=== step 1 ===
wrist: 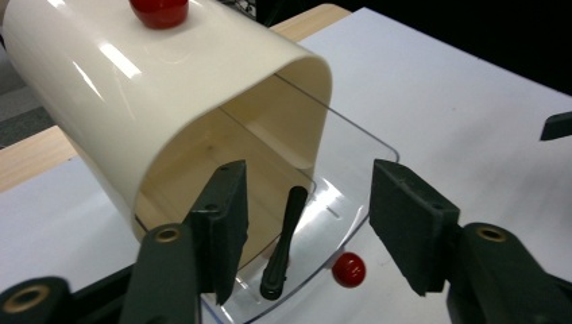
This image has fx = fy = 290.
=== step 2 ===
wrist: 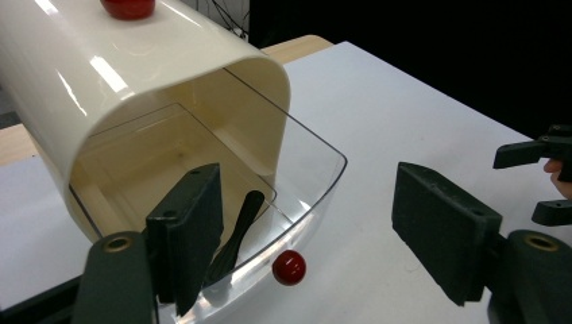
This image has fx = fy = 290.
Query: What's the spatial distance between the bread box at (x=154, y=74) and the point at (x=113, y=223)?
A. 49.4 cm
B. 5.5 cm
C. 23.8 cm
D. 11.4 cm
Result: D
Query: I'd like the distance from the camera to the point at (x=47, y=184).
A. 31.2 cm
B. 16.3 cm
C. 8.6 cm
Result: A
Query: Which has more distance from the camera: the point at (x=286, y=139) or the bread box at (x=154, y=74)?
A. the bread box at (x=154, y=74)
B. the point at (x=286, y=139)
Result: B
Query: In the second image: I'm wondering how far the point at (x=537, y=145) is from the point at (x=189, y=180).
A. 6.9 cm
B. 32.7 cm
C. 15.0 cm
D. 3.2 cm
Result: B
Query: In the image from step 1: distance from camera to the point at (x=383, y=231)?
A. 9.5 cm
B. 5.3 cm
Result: A
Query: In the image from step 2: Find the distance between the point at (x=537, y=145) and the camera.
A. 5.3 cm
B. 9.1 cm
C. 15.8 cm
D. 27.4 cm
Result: D
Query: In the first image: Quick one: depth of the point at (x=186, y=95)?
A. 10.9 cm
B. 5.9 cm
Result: A
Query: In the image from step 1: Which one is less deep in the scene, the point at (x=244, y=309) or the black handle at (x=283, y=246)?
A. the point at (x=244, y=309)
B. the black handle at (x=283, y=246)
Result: B
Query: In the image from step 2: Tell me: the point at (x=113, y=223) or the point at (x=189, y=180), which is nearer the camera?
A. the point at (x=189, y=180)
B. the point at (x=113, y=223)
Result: A
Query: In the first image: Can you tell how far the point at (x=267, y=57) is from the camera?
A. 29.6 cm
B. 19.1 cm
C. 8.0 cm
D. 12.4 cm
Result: D
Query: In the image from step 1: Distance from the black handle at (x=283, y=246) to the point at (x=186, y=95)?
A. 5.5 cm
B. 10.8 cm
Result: B
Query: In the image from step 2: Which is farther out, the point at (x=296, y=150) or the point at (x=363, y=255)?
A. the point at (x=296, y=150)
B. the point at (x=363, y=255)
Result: B
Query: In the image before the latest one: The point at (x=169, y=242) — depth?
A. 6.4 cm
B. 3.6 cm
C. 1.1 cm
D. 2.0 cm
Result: A
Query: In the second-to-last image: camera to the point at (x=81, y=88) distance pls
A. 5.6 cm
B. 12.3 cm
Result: B
